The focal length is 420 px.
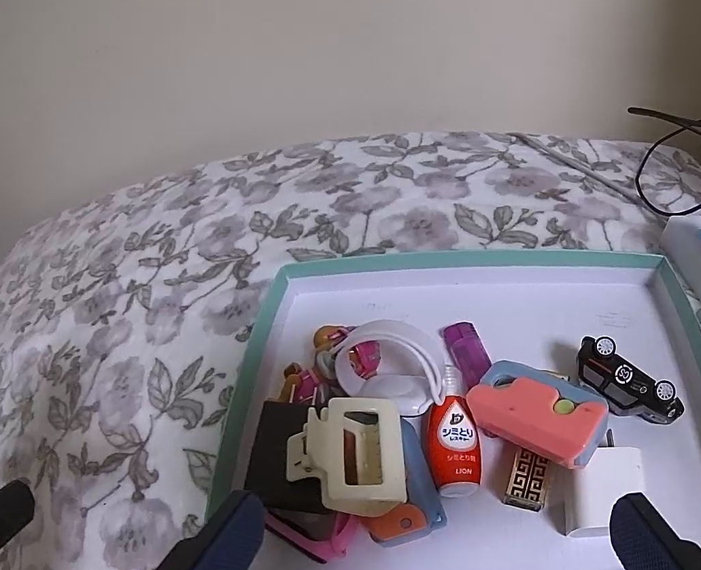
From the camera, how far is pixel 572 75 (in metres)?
0.430

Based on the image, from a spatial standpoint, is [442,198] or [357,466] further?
[442,198]

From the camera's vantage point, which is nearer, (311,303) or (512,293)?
(512,293)

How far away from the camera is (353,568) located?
0.588ft

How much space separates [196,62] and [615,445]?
0.658 meters

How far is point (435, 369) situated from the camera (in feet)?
0.658

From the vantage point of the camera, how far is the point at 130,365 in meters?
0.335

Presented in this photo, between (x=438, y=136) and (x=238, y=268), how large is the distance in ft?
0.955

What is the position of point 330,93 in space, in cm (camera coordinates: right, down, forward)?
(-3.7, -25.8, 52.3)

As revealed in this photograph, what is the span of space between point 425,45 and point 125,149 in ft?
1.678

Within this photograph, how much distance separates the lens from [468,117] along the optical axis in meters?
0.499

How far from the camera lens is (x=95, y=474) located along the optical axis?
10.35 inches

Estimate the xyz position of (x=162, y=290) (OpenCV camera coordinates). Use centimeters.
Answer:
(-19.1, -0.3, 39.5)

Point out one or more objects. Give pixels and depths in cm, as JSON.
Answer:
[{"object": "white power strip", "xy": [698, 260], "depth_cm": 24.5}, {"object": "plain cream wall", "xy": [304, 29], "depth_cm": 47.3}]

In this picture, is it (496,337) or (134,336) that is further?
(134,336)

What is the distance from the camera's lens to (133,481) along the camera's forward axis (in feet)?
0.826

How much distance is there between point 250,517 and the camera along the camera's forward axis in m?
0.095

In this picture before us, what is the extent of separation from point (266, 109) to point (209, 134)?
10.4cm
